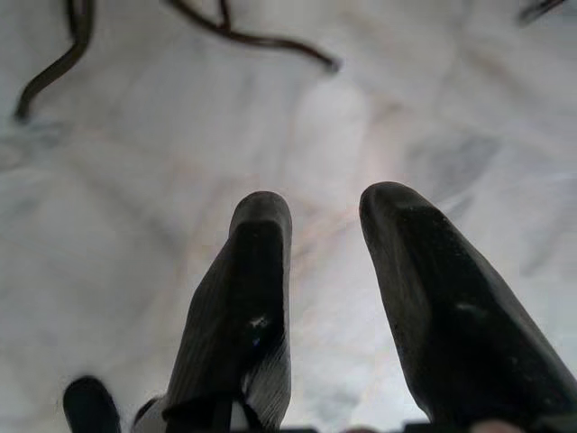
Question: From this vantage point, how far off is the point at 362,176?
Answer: Looks like 0.718 m.

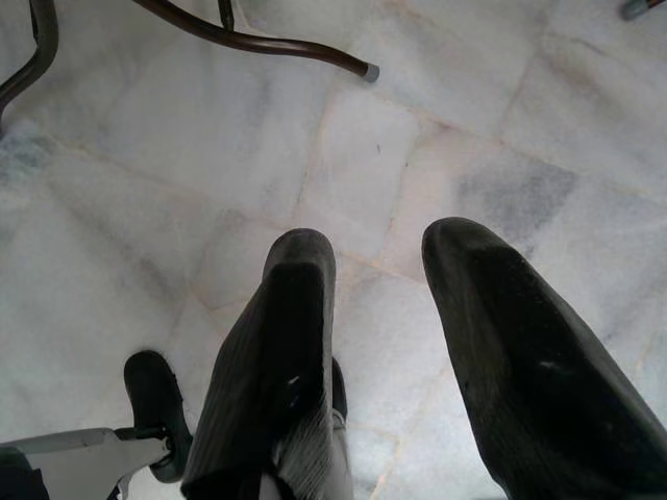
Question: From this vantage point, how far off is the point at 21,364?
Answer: Looks like 0.653 m.

